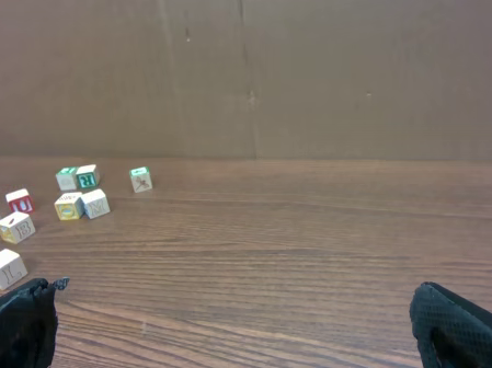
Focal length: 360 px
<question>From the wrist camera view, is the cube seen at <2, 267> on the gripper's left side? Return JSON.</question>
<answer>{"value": true}</answer>
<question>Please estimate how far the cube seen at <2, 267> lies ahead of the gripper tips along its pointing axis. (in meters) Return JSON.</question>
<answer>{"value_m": 0.234}</answer>
